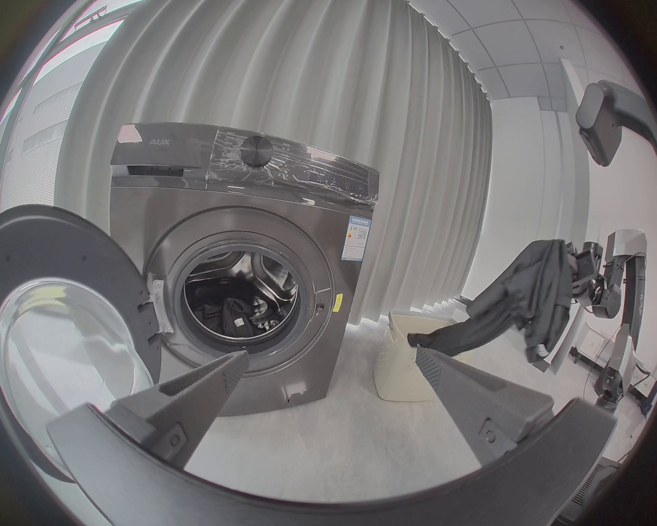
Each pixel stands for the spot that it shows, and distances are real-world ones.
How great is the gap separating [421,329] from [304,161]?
0.876m

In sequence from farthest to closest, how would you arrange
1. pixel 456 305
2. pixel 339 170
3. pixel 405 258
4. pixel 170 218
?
pixel 456 305 → pixel 405 258 → pixel 339 170 → pixel 170 218

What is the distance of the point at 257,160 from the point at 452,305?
2.382 metres

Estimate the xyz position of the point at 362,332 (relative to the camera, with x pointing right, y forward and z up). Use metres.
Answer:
(0.229, 1.138, -0.468)

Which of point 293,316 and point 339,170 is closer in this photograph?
point 339,170

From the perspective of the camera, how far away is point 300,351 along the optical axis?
0.484 m

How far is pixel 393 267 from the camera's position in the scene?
1141mm

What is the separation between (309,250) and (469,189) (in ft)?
6.328

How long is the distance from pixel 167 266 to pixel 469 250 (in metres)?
2.433

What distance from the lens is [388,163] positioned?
917 mm

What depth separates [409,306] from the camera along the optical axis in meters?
1.426

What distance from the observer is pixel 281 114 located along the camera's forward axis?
62.3cm

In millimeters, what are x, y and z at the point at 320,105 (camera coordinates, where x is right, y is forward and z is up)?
(-37, 672, 748)

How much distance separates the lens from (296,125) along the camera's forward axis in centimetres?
66.0

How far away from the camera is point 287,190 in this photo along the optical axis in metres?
0.325

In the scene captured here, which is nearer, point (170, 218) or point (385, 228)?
point (170, 218)

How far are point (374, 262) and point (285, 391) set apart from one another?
0.824 m

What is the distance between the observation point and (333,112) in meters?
0.663

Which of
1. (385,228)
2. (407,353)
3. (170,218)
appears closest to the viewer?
(170,218)

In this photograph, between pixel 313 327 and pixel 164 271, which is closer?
pixel 164 271

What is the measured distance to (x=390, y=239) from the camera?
1.100 meters

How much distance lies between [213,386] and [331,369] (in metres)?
0.590

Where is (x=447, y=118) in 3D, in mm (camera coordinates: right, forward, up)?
(947, 995, 1143)
